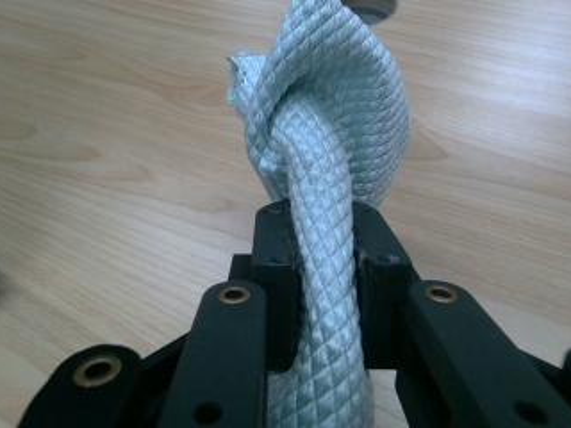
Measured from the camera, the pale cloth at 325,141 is 8.9 centimeters away.
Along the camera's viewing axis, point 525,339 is 13.4 centimeters out.
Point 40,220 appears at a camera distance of 18.7 centimeters.
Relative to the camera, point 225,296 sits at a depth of 7.0 centimeters.
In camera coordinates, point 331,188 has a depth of 8.6 centimeters.
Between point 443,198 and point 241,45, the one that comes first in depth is point 443,198.
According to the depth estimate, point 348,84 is 9.0 centimeters from the camera.
